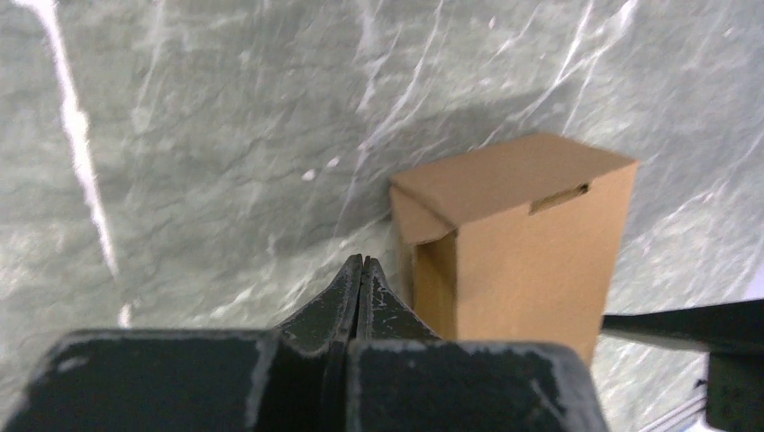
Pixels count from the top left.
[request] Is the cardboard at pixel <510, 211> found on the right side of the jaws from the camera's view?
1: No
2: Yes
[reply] 2
